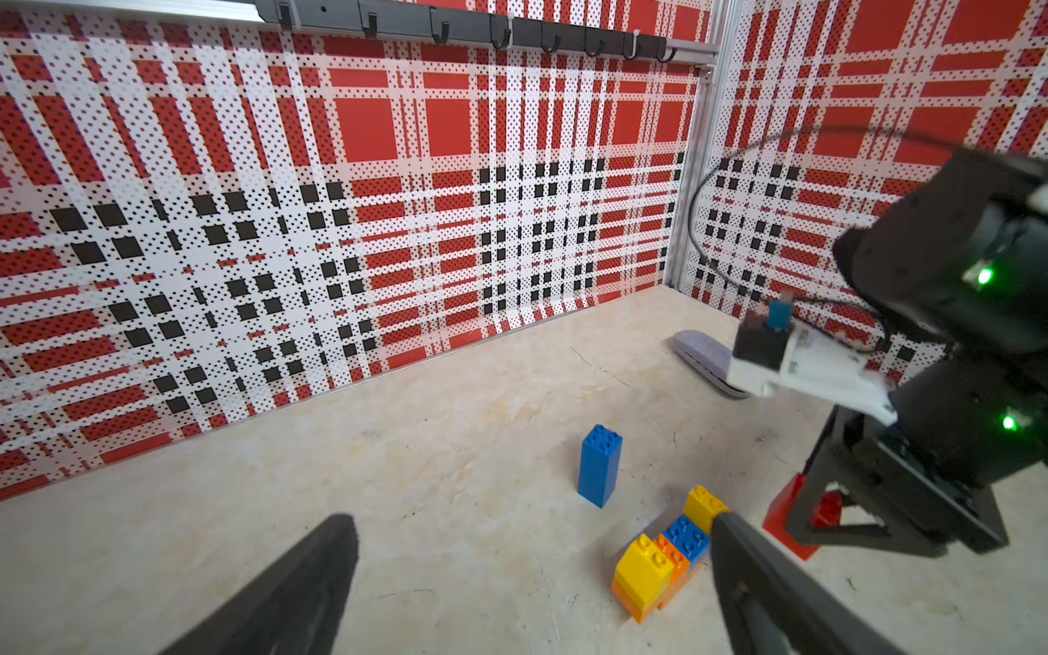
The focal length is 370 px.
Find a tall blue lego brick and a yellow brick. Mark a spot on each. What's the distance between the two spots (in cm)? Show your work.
Tall blue lego brick: at (602, 446), depth ≈ 37.7 cm
Yellow brick: at (645, 569), depth ≈ 29.3 cm
Difference in the image plane ≈ 6.8 cm
Depth difference = 37.7 - 29.3 = 8.4 cm
Total distance = √(difference in the image plane² + depth difference²) = √(6.8² + 8.4²) = 10.8 cm
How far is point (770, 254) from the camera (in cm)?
76.4
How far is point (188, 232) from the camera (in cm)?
42.9
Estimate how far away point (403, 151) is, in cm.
52.5
